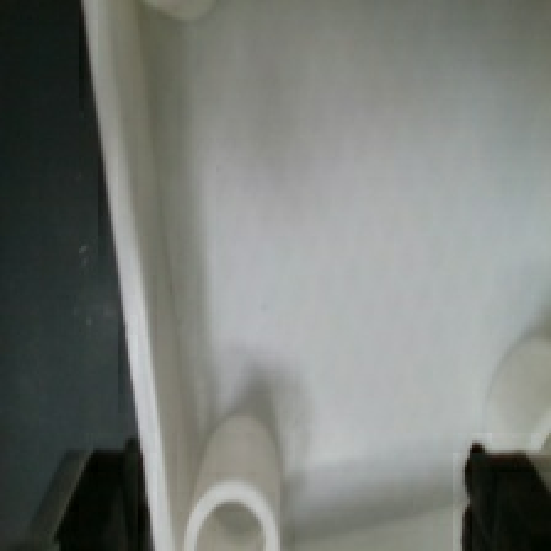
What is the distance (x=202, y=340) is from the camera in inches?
5.96

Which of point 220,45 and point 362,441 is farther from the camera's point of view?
point 362,441

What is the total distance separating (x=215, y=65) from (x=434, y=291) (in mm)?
95

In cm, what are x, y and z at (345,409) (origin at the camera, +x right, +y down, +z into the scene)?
(2.7, 3.2, 15.7)

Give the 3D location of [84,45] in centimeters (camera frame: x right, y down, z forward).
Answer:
(-6.7, -4.4, 13.5)

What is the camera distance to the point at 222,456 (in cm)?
14.3

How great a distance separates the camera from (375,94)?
138mm

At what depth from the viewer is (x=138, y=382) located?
0.122 m

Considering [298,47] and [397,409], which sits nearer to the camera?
[298,47]

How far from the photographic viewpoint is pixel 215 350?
0.152 metres

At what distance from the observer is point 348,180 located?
143 mm

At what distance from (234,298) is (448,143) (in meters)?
0.085

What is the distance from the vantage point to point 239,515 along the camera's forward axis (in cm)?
16.1

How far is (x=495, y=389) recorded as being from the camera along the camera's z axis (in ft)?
0.515

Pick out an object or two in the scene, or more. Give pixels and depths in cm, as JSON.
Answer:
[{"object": "panel", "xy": [345, 222], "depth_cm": 14.5}, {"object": "round socket", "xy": [237, 483], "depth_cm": 13.4}]

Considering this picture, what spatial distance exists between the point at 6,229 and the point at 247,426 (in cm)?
9.9
